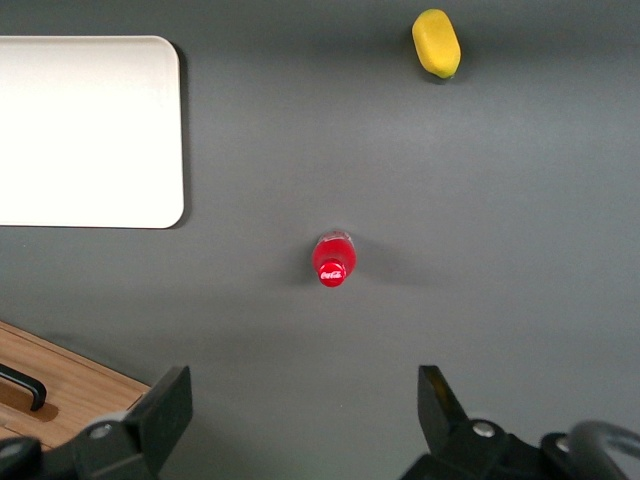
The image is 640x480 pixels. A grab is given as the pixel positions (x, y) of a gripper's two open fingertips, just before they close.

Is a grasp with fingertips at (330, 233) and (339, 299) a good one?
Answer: Yes

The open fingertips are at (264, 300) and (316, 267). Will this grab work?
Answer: No

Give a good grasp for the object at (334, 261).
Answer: [[327, 236], [337, 297]]

